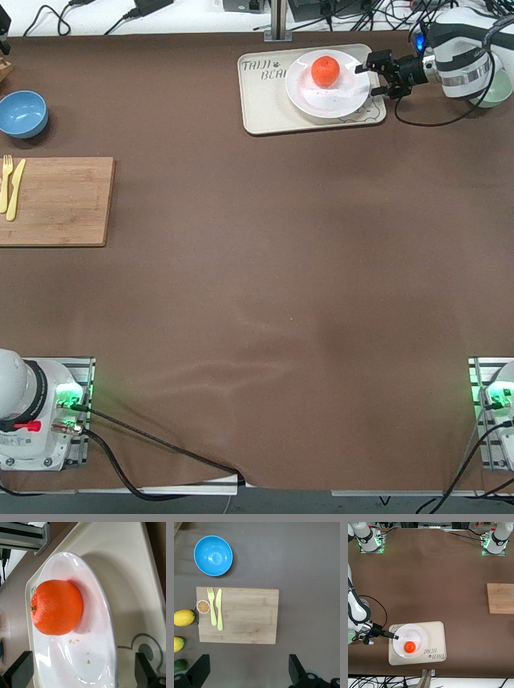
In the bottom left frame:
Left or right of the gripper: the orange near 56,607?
Left

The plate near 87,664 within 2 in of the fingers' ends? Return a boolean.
False

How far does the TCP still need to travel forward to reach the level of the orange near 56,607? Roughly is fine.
5 cm

